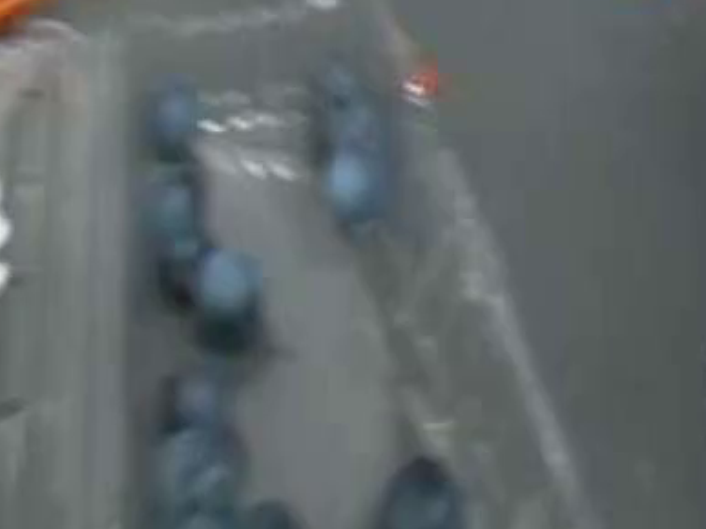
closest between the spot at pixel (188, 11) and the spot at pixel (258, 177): the spot at pixel (258, 177)
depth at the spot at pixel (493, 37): 363 mm
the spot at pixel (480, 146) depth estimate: 319 mm
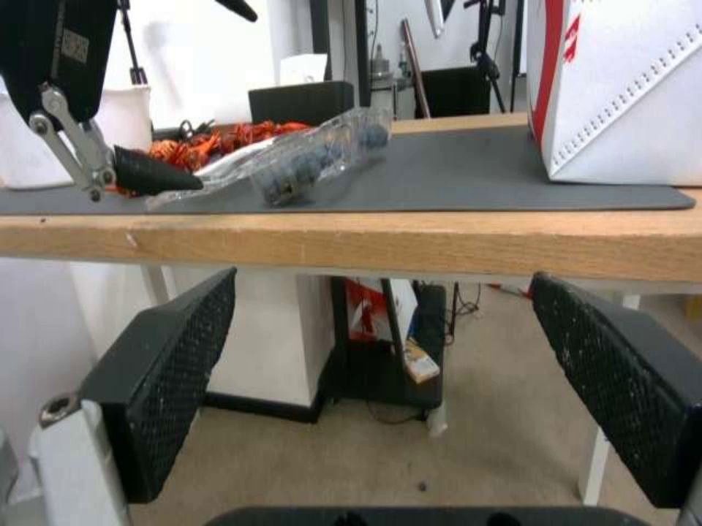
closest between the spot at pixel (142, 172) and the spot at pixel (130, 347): the spot at pixel (130, 347)
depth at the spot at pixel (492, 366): 1385 mm
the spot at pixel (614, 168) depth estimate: 261 mm
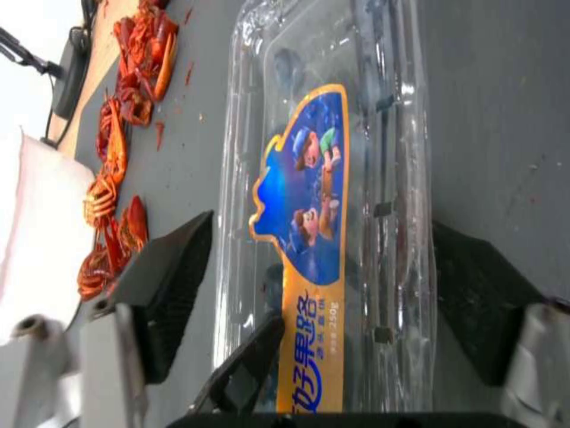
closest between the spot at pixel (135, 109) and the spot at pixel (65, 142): the spot at pixel (135, 109)
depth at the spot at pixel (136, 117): 315 mm
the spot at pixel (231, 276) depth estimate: 163 mm
